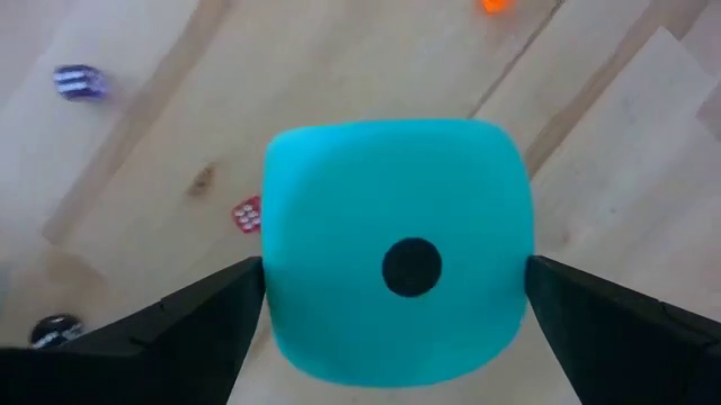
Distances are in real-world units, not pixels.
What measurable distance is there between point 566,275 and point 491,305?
0.024m

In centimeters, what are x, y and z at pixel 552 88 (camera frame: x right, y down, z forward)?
(9.2, -5.7, 17.7)

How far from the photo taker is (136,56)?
0.167 metres

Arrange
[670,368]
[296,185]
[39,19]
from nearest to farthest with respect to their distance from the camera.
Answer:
1. [670,368]
2. [296,185]
3. [39,19]

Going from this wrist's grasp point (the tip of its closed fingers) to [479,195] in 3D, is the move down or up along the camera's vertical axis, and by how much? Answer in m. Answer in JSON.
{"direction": "up", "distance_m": 0.022}

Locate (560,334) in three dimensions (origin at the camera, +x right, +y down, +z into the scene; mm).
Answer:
(49, 32, 90)

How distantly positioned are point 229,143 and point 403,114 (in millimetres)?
85

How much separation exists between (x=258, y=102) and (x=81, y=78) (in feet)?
0.241

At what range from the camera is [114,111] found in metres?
0.170

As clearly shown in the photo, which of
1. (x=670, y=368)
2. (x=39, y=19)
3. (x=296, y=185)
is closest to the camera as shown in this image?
(x=670, y=368)

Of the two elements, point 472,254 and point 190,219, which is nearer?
point 472,254

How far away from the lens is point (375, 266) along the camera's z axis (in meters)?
0.103

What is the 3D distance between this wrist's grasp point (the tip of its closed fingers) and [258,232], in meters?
0.094

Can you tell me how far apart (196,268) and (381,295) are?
0.118 m

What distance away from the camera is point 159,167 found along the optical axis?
0.174 meters

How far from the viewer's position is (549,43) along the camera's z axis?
174mm

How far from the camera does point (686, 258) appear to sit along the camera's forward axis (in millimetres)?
191

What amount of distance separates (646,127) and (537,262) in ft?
0.441

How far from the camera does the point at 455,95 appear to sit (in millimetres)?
175

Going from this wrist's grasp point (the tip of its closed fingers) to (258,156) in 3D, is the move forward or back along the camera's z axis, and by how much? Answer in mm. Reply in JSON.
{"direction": "forward", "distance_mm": 66}

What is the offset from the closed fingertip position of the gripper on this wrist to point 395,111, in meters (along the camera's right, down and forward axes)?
(0.005, -0.064, 0.066)

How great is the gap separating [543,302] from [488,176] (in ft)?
0.121

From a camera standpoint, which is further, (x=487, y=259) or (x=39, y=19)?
(x=39, y=19)

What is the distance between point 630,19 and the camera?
17.4cm

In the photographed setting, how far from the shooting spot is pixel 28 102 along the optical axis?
168 mm

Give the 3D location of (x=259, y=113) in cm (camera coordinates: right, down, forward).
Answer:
(-4.9, -4.4, 17.3)

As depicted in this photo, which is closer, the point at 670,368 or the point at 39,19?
the point at 670,368
